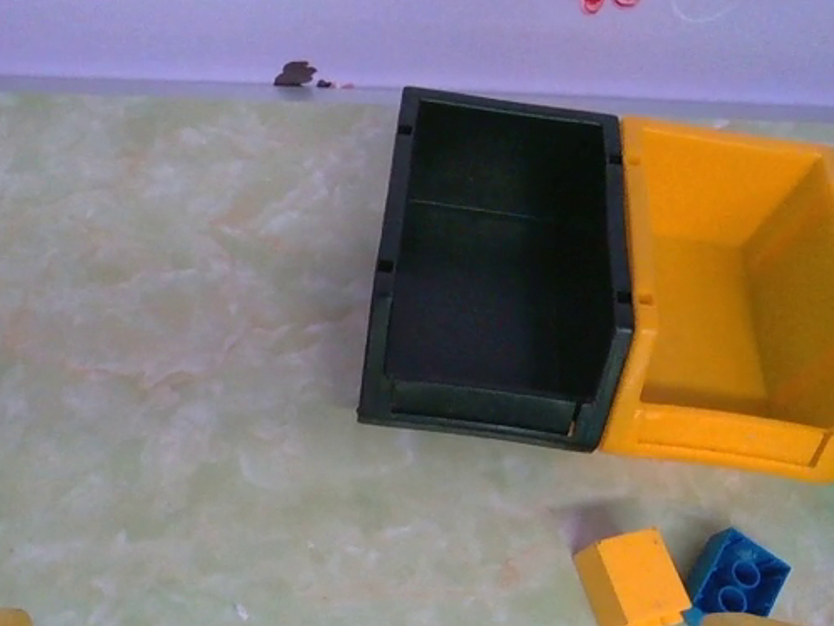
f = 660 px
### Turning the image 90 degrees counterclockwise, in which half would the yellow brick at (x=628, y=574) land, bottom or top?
Top.

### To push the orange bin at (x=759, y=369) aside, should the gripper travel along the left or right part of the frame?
Right.

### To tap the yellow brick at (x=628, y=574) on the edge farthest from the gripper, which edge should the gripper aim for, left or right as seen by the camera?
Right.

